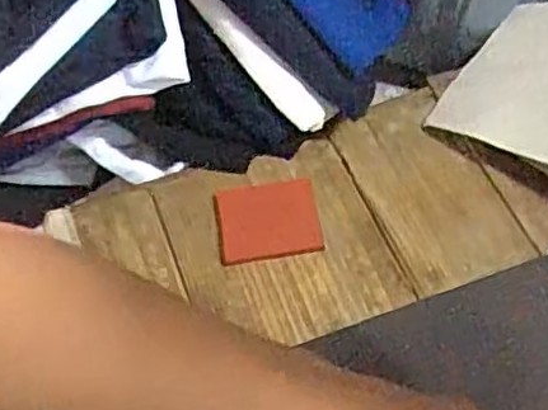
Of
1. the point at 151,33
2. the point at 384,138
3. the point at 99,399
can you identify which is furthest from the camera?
the point at 384,138

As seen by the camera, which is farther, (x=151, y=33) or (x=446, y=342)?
(x=151, y=33)

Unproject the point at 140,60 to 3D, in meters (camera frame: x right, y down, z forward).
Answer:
(-0.124, -0.134, 0.693)

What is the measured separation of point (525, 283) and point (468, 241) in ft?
0.518

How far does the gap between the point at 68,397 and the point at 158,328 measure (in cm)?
5.3

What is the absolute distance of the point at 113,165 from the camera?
2.567 ft

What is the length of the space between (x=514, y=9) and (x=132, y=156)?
1.498ft

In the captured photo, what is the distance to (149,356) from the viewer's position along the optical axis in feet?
1.121

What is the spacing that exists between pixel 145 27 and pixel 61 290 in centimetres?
40.1

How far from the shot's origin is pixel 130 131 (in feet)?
2.514

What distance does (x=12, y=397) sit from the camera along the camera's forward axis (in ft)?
1.115

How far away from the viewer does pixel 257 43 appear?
0.713 meters

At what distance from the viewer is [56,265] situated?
32.4cm

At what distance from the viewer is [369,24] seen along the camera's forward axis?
81.1 cm

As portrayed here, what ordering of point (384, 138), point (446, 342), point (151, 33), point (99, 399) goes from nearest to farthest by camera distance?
point (99, 399) < point (446, 342) < point (151, 33) < point (384, 138)

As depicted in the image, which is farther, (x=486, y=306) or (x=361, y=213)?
(x=361, y=213)

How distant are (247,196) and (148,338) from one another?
39.3 cm

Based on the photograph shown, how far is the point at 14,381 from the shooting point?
33.3 centimetres

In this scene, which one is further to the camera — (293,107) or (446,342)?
(293,107)

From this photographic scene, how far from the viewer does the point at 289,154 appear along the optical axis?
0.760m

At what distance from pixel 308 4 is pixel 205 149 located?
0.192m

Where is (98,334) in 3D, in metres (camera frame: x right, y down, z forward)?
(-0.077, 0.057, 0.333)

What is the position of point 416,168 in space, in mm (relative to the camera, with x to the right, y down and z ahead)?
(139, -36, 736)
